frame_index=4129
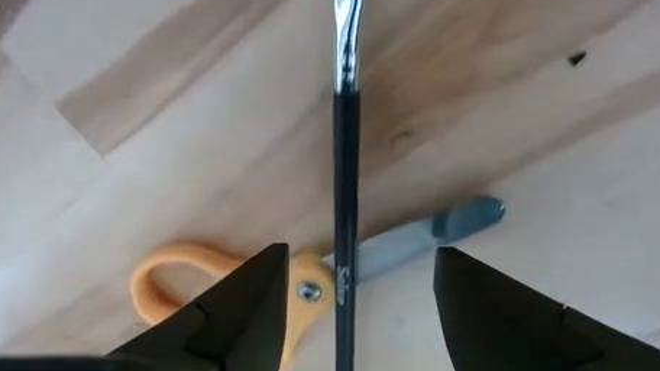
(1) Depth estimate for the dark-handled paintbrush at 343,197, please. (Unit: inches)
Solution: 4.8
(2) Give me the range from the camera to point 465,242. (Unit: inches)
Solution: 5.0
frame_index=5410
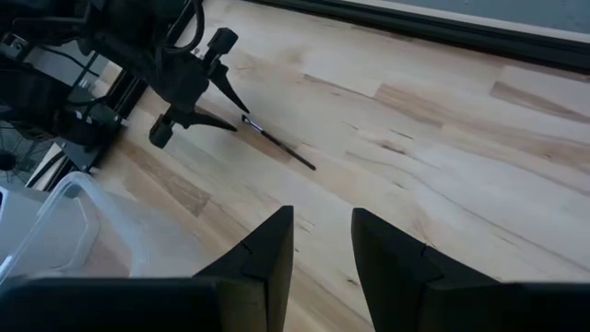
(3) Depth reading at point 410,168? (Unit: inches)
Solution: 13.3
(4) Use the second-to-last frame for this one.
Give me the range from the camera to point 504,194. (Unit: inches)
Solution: 4.6
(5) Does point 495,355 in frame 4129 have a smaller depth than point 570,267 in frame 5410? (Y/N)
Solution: Y.
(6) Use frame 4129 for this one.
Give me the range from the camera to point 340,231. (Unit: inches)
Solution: 4.9
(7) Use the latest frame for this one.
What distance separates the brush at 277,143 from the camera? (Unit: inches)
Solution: 16.6
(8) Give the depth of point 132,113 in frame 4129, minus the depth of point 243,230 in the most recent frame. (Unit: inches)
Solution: -10.8
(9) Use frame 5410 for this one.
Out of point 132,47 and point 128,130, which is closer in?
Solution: point 132,47
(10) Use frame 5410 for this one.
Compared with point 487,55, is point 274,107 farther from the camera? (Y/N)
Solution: Y.
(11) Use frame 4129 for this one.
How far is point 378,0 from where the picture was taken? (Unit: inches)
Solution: 4.0
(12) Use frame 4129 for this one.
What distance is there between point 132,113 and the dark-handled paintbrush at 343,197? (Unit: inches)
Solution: 2.4
